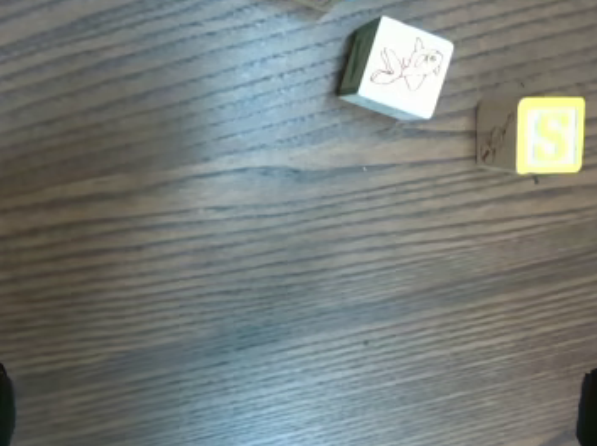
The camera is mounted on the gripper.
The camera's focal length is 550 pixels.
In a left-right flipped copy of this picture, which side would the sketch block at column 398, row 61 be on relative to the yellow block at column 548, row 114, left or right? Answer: Right.
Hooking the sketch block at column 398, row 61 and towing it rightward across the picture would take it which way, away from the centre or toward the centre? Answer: Away from the centre.
